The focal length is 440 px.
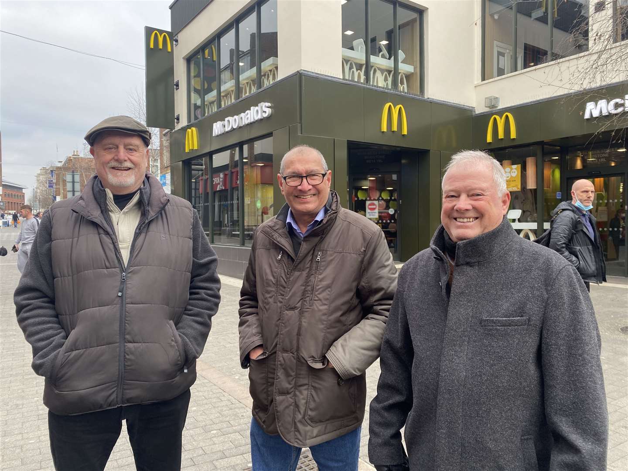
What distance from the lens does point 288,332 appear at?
80.8 inches

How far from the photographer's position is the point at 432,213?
11.5 metres

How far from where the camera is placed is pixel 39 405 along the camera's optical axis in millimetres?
4133

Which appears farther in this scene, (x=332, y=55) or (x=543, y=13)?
(x=543, y=13)

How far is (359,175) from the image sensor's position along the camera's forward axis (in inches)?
526

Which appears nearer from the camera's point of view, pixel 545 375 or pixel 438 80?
pixel 545 375

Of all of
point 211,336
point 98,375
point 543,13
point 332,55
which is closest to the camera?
point 98,375

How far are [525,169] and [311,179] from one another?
1122 cm

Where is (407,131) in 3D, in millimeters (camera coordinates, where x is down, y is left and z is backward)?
(-2548, -2291, -10898)

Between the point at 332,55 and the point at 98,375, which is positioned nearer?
the point at 98,375

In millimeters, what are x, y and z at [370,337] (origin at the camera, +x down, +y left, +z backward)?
(463, -257, -2023)

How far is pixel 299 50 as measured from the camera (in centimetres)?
930

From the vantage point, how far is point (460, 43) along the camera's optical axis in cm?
1192

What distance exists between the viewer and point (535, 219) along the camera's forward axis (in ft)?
38.3

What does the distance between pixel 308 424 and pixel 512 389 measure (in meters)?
0.92

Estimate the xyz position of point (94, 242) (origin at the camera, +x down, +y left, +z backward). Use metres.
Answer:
(0.03, 1.03, -2.09)

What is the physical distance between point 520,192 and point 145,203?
11.7 m

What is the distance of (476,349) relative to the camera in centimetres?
147

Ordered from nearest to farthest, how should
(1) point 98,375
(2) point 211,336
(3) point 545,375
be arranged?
(3) point 545,375, (1) point 98,375, (2) point 211,336

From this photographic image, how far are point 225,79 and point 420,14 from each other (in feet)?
18.1

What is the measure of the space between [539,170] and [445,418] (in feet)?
38.0

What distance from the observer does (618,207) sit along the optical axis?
36.4 feet

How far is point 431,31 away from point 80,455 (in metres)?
11.8
